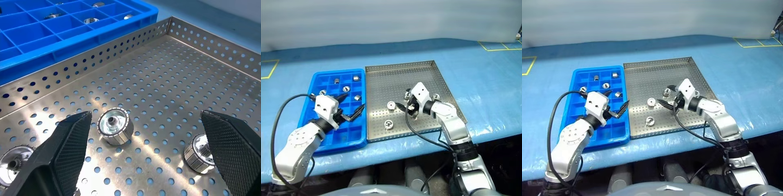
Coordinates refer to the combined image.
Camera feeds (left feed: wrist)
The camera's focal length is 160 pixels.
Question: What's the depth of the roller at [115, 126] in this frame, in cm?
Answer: Roughly 18.4 centimeters

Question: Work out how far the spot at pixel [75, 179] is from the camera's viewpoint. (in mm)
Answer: Roughly 74 millimeters

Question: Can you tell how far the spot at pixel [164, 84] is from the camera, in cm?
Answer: Roughly 28.5 centimeters

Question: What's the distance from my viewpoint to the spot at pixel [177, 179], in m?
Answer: Roughly 0.181 meters

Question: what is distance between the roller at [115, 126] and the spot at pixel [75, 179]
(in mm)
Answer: Roughly 111 millimeters

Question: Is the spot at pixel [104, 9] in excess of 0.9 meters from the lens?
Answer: No

